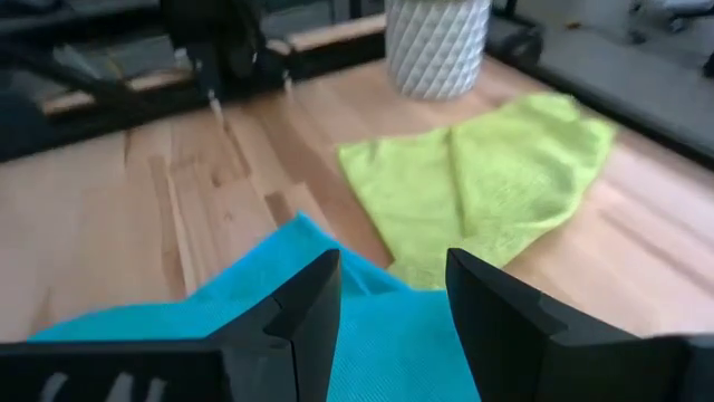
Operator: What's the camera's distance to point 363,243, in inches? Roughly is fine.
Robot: 13 in
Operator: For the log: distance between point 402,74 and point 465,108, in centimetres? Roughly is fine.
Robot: 10 cm
